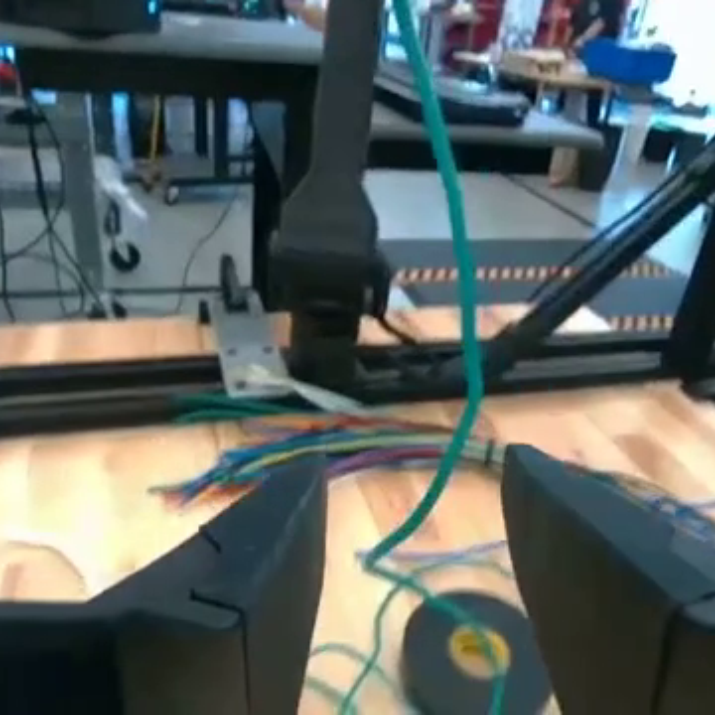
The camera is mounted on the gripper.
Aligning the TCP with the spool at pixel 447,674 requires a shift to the right.
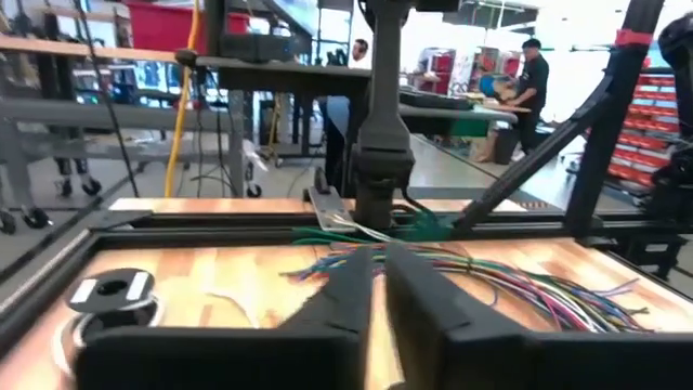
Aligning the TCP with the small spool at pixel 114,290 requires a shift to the left.
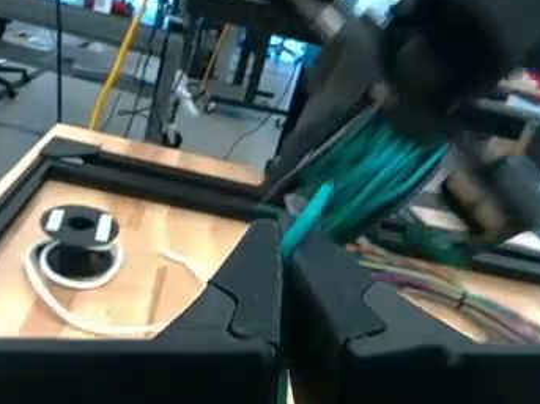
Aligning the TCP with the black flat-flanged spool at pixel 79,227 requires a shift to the left.
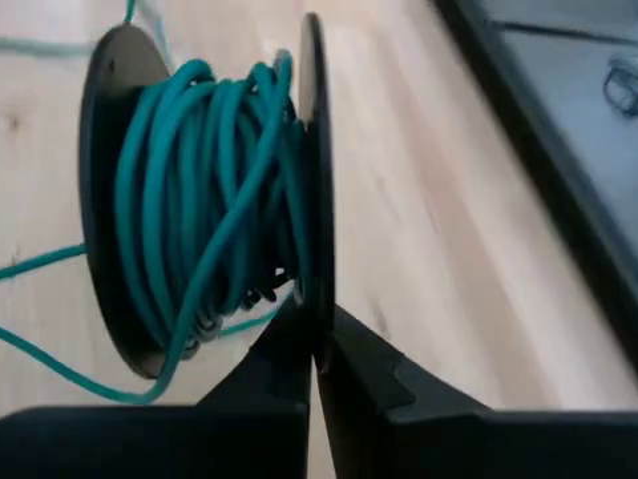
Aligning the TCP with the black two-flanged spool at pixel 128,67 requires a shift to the left.
